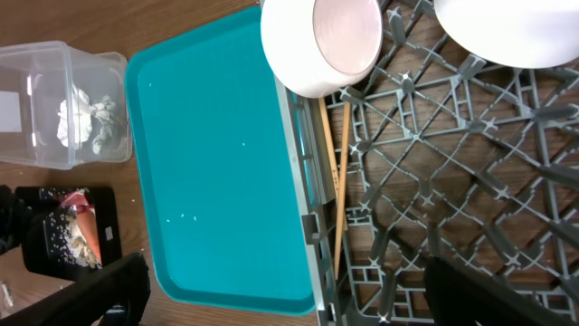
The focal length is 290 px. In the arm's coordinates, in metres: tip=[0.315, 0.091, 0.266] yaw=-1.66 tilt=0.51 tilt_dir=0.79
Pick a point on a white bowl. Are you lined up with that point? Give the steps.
White bowl: pixel (320, 33)
Going straight down, the gripper lands at: (378, 169)
Gap right in the picture ≈ -0.037 m
Gap up in the picture ≈ 0.121 m
Picture right, in the arm's axes = (cos(yaw), sin(yaw)) = (cos(-1.66), sin(-1.66)) = (-0.089, -0.996)
Picture up, in the arm's axes = (-sin(yaw), cos(yaw)) = (0.996, -0.089)
Move = gap right × picture right + gap up × picture up = -0.037 × (-0.089, -0.996) + 0.121 × (0.996, -0.089) = (0.124, 0.026) m
Target = tip + move = (0.315, 0.091) + (0.124, 0.026) = (0.439, 0.117) m
Distance to move = √(0.124² + 0.026²) = 0.127 m
Lined up (within 0.02 m)? 0.127 ≥ 0.02, so no
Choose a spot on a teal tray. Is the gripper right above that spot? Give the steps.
Teal tray: pixel (226, 234)
Going straight down, the gripper lands at: (378, 169)
Gap right in the picture ≈ -0.217 m
Gap up in the picture ≈ -0.113 m
Picture right, in the arm's axes = (cos(yaw), sin(yaw)) = (cos(-1.66), sin(-1.66)) = (-0.089, -0.996)
Picture up, in the arm's axes = (-sin(yaw), cos(yaw)) = (0.996, -0.089)
Move = gap right × picture right + gap up × picture up = -0.217 × (-0.089, -0.996) + (-0.113) × (0.996, -0.089) = (-0.093, 0.226) m
Target = tip + move = (0.315, 0.091) + (-0.093, 0.226) = (0.222, 0.317) m
Distance to move = √((-0.093)² + 0.226²) = 0.244 m
Lined up (within 0.02 m)? 0.244 ≥ 0.02, so no
